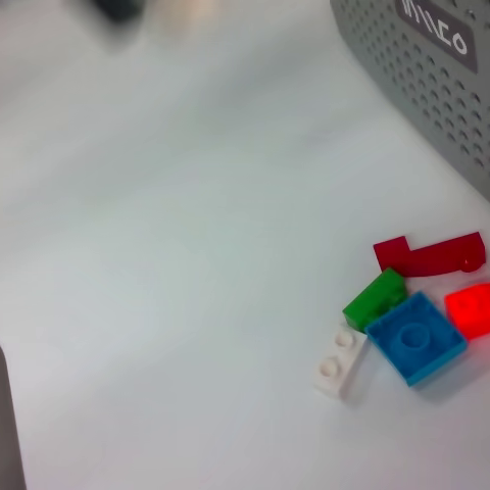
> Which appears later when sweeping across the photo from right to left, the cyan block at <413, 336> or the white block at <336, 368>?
the white block
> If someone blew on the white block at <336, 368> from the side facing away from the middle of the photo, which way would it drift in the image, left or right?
left
